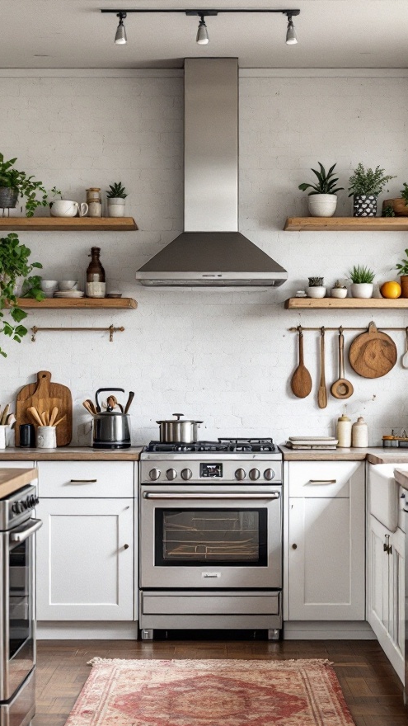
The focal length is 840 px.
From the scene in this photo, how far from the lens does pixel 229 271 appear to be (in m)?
4.63

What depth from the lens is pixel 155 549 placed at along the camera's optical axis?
4.48 metres

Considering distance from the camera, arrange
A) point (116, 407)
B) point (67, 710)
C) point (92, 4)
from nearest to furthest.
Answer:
1. point (67, 710)
2. point (92, 4)
3. point (116, 407)

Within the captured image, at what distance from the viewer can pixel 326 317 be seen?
5174mm

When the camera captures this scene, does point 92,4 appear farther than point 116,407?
No

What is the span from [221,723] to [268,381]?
89.0 inches

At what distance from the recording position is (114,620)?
14.8 feet

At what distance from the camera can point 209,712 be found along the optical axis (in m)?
3.43

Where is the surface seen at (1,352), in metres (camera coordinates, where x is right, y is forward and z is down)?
(-1.20, 4.97, -0.06)

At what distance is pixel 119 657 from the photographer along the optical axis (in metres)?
4.21

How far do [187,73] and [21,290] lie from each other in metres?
1.61

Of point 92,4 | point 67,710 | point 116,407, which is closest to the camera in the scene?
point 67,710

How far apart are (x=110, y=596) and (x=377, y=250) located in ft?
8.47

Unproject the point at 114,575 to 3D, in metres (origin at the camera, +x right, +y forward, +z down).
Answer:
(-0.48, 4.49, 1.14)

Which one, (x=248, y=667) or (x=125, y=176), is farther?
(x=125, y=176)

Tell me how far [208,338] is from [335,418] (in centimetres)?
92

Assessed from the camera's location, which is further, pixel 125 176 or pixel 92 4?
pixel 125 176

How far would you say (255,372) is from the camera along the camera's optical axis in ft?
16.9

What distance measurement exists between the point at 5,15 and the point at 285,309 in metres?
2.26

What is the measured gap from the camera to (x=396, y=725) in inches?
131

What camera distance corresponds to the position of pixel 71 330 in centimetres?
514

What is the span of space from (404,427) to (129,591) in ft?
6.31

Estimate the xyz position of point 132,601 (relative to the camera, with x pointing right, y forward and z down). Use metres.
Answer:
(-0.39, 4.49, 1.28)
